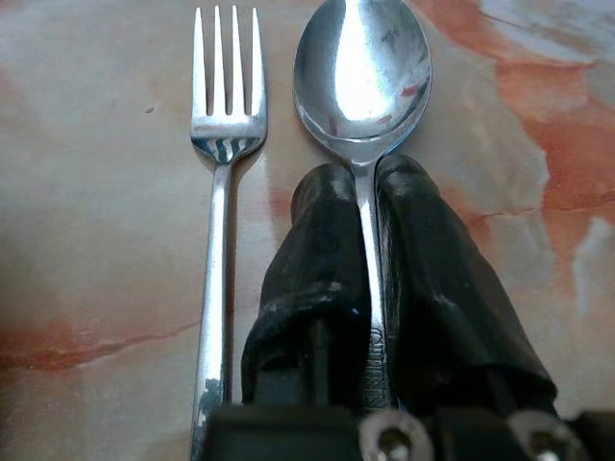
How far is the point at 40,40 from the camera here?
0.134 m

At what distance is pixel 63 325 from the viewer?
0.086 meters

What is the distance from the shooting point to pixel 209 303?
8.4 centimetres

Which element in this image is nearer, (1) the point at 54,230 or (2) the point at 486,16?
(1) the point at 54,230

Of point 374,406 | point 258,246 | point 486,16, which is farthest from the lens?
point 486,16

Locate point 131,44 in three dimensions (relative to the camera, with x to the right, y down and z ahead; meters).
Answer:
(-0.060, -0.063, 0.133)

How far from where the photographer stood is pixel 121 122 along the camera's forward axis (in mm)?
114

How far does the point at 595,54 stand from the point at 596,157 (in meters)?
0.056

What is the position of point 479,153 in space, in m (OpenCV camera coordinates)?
(0.053, -0.022, 0.115)

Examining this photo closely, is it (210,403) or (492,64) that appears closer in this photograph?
(210,403)

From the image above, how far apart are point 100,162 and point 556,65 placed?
16.0 cm

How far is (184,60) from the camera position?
0.128 metres

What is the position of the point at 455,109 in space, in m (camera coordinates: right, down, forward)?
(0.048, -0.036, 0.121)

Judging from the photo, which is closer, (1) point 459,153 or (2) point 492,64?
(1) point 459,153

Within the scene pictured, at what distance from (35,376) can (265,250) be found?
56 mm

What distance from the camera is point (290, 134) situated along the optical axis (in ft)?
0.370

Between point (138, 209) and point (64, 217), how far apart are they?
0.019 m

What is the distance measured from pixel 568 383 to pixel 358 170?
0.236ft

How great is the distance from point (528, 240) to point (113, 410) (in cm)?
10.9

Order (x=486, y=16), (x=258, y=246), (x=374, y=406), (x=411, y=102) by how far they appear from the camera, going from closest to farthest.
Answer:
(x=374, y=406) → (x=258, y=246) → (x=411, y=102) → (x=486, y=16)

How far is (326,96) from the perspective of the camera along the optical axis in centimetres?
11.7

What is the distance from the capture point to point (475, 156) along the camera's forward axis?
0.375 ft

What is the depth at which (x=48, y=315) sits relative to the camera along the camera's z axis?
8.7 centimetres
